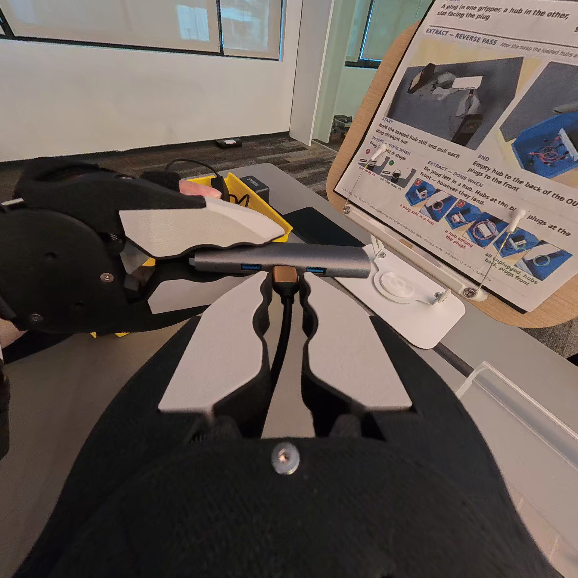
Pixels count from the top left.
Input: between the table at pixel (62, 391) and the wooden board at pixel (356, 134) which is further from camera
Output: the wooden board
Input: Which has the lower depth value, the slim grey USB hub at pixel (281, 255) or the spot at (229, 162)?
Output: the slim grey USB hub at pixel (281, 255)
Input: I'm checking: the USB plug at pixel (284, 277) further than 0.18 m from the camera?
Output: no
